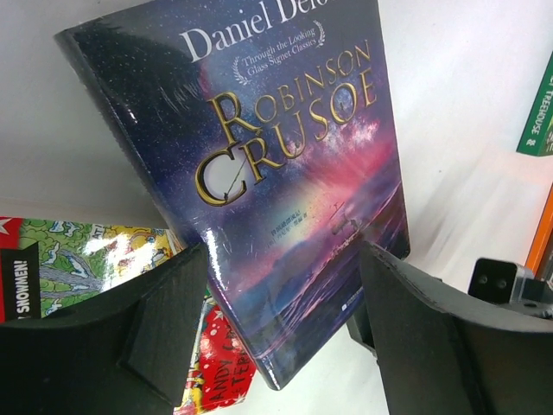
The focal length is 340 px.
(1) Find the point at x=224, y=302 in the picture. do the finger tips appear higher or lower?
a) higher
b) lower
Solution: a) higher
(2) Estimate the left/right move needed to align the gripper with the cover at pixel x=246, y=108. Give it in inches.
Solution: Left: 0.6 in
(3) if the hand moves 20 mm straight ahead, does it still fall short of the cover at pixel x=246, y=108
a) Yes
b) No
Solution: a) Yes
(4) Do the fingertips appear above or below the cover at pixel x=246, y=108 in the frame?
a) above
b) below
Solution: b) below
